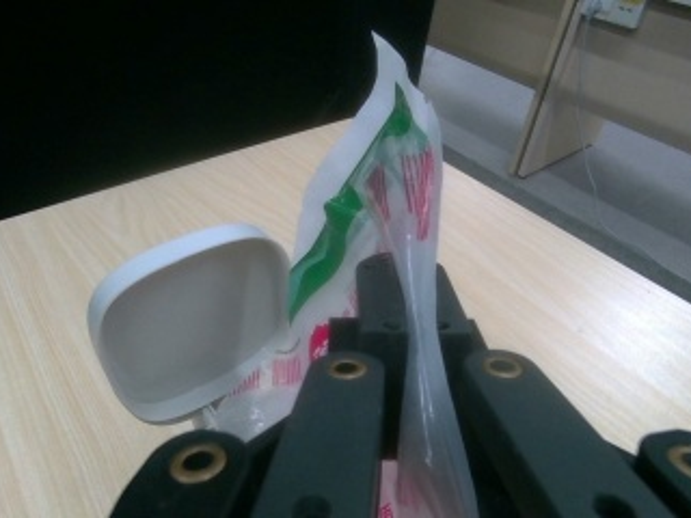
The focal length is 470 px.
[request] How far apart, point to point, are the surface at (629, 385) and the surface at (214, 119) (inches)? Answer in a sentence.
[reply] The vector from the surface at (629, 385) to the surface at (214, 119) has a length of 28.0 in.
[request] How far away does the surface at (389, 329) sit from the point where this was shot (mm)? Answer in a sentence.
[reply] Looking through the camera, the surface at (389, 329) is about 83 mm away.
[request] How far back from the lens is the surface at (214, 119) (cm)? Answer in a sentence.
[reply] The range from the camera to the surface at (214, 119) is 80.1 cm.
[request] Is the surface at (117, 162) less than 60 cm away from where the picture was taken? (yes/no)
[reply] no
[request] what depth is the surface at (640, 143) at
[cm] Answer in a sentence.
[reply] The camera is separated from the surface at (640, 143) by 212.4 cm.
